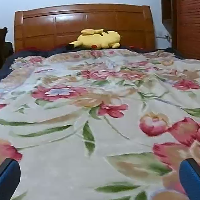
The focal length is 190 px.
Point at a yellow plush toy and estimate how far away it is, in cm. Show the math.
Location: (99, 39)
Edges: (77, 38), (121, 39)
Span in pixels = √((121 - 77)² + (39 - 38)²) = 44 px
Physical span ≈ 38.4 cm
Distance = focal length × physical span / span in pixels = 190 × 38.4 / 44 = 165.8 cm
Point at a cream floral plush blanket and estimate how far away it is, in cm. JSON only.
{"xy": [91, 122], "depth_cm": 45.8}
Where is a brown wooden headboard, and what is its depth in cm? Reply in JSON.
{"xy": [82, 24], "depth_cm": 169.9}
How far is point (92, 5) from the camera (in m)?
1.671
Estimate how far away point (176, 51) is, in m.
1.544
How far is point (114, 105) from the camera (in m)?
0.560
